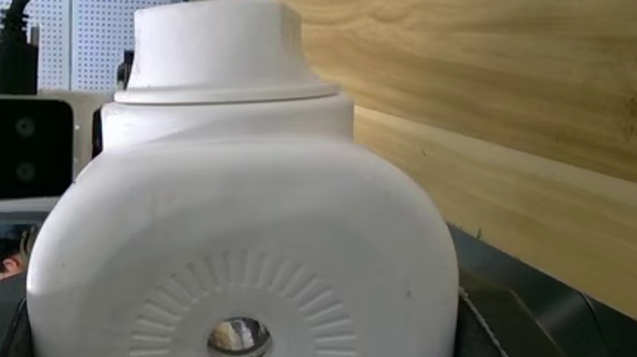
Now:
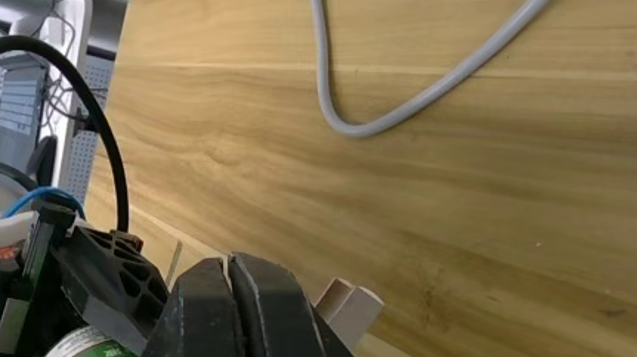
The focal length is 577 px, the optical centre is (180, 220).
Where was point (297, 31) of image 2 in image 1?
out of view
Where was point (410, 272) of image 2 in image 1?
[608, 82]
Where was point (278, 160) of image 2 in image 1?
out of view
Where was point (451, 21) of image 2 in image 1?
out of view
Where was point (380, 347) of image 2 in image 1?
[574, 174]
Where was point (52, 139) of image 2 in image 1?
hidden
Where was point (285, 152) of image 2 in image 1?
out of view
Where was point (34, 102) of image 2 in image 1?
hidden
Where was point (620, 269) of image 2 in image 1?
out of view
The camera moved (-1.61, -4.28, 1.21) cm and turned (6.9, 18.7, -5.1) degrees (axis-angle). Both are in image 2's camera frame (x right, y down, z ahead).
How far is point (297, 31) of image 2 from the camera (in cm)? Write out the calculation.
Same point in image 1: out of view, so can't triangulate
Depth ≈ 40.2 cm
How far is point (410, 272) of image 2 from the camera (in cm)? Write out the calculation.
Same point in image 1: (608, 82)
Lens distortion: too large to triangulate
Depth ≈ 30.2 cm
